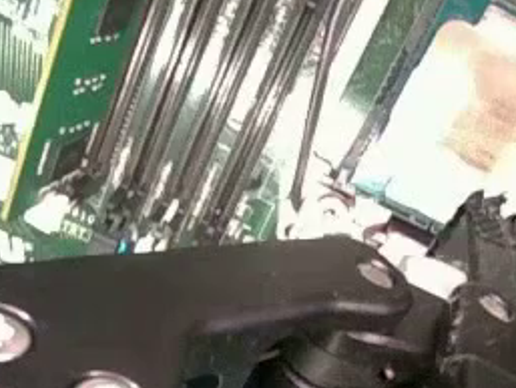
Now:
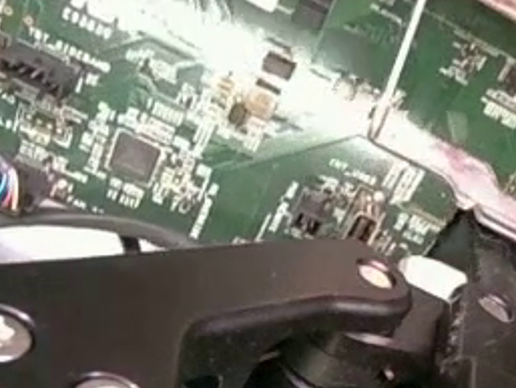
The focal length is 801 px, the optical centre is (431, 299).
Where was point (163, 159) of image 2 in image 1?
hidden
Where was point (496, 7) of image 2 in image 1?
hidden
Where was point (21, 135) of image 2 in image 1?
out of view
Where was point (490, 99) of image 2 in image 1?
hidden
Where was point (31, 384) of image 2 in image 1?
on the gripper
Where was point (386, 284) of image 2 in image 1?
on the gripper
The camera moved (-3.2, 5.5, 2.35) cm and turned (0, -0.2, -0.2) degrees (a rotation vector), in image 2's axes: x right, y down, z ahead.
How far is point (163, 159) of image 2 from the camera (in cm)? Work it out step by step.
In image 1: hidden, so can't triangulate
Estimated depth: about 20.2 cm
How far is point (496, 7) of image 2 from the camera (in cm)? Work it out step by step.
In image 1: hidden, so can't triangulate
Estimated depth: about 18.0 cm
